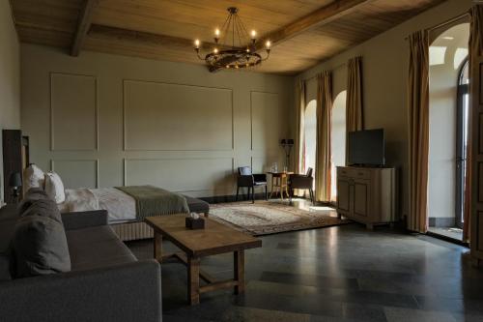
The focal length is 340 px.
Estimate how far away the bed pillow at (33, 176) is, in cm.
376.2
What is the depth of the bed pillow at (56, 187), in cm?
370.9
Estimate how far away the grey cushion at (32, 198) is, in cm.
272.7
